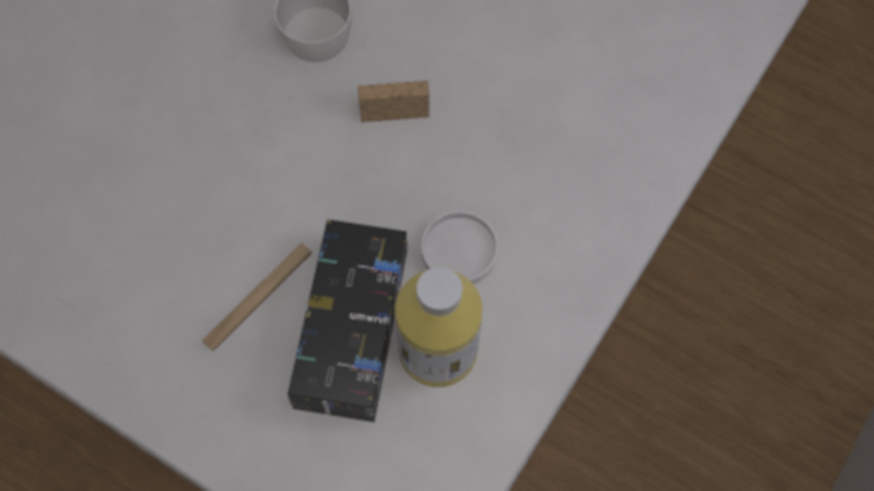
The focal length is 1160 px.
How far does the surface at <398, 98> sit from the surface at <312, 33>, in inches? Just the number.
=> 5
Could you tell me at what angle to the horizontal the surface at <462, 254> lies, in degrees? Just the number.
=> 0
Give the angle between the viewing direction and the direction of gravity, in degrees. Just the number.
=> 24
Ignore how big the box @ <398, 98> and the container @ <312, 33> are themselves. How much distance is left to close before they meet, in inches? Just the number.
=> 2
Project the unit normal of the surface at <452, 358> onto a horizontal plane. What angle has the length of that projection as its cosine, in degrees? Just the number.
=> 0
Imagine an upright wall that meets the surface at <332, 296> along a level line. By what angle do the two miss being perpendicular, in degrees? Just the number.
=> 0
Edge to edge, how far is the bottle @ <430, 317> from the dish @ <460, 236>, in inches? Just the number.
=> 1
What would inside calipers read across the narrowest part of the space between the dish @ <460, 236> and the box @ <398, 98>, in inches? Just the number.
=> 4
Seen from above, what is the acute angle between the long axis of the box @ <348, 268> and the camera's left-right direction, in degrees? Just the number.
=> 81
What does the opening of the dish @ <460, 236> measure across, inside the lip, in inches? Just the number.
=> 2
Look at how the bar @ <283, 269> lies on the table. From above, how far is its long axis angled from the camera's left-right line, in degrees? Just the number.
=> 49
